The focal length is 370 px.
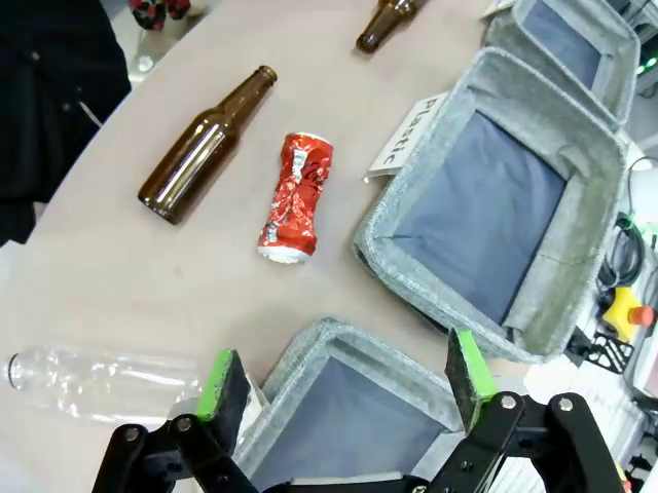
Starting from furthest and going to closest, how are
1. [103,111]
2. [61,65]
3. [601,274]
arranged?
[601,274], [103,111], [61,65]

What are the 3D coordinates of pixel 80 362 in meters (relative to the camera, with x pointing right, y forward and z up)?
(-0.277, 0.338, -0.122)

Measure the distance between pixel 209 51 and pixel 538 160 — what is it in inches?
17.45

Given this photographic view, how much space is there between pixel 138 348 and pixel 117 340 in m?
0.026

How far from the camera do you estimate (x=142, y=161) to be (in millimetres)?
372

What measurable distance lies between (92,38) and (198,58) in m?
0.141

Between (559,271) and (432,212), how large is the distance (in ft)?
0.546

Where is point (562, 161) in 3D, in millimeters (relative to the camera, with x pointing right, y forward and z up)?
(307, 415, 119)

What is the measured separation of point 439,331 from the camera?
39.6 centimetres

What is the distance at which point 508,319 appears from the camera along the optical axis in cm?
38.4

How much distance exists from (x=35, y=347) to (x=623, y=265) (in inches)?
38.06

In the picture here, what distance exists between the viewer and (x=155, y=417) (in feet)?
1.127

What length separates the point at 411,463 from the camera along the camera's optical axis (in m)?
0.367

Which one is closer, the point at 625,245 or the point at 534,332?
the point at 534,332

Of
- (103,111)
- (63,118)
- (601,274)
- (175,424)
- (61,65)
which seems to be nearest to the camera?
(175,424)

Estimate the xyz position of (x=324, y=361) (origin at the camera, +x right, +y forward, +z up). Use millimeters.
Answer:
(-5, 368, -111)

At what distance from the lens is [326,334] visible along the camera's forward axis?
30.1 centimetres

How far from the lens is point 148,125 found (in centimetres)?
37.7

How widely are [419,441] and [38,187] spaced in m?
0.533

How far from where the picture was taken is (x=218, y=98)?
39.1 centimetres

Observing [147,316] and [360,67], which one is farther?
[360,67]

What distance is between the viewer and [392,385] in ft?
1.228
